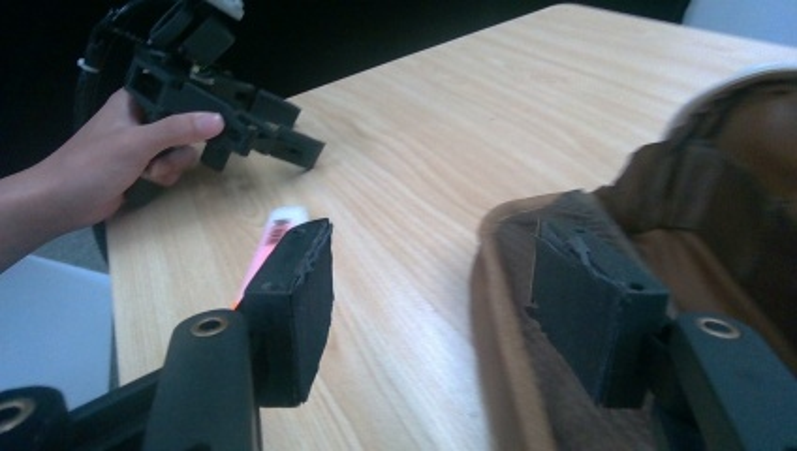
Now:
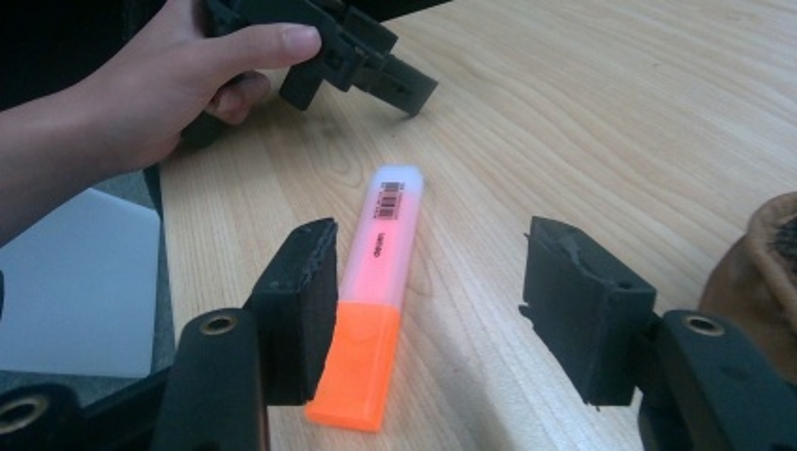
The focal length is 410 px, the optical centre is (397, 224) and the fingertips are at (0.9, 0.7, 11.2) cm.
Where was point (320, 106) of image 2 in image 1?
[238, 166]
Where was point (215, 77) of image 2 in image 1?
[146, 153]
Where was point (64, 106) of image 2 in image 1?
[27, 181]
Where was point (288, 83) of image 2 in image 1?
[207, 152]
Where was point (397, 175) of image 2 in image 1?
[287, 214]
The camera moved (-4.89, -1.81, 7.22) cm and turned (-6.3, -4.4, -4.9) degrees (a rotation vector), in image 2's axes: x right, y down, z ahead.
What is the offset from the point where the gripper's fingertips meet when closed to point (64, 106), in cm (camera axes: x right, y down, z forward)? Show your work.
In image 1: (27, 181)
Lens distortion: small
Corrected for the turn = (27, 181) rotated by (6.3, 4.4, 4.9) degrees = (80, 110)
Parallax in x = 80 - 64 = 16 px
Pixels from centre = 80 - 397 = -317 px
Depth = (focal length × move right - pixels from centre × move ahead) / parallax = (410 × (-4.89) - (-317) × 7.22) / 16 = (-2004.9 - (-2288.74)) / 16 = 283.84 / 16 = 17.7 cm
Right of the camera ≈ -14.6 cm
Down from the camera ≈ -5.2 cm
Offset = (right, down, depth) - fingertips = (-14.6, -5.2, 17.7) - (0.9, 0.7, 11.2) = (-15.5, -5.9, 6.5) cm
Between the fingers? no
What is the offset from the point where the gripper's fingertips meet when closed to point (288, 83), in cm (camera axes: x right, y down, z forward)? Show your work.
In image 1: (207, 152)
Lens distortion: small
Corrected for the turn = (207, 152) rotated by (6.3, 4.4, 4.9) degrees = (248, 93)
Parallax in x = 248 - 288 = -40 px
Pixels from centre = 248 - 397 = -149 px
Depth = (focal length × move right - pixels from centre × move ahead) / parallax = (410 × (-4.89) - (-149) × 7.22) / (-40) = (-2004.9 - (-1075.78)) / (-40) = -929.12 / (-40) = 23.2 cm
Right of the camera = (x - centre x) × depth / focal length = (288 - 397) × 23.2 / 410 = -6.2 cm
Down from the camera = (y - centre y) × depth / focal length = (83 - 224) × 23.2 / 410 = -8.0 cm
Offset = (right, down, depth) - fingertips = (-6.2, -8.0, 23.2) - (0.9, 0.7, 11.2) = (-7.1, -8.7, 12.0) cm
Between the fingers? no
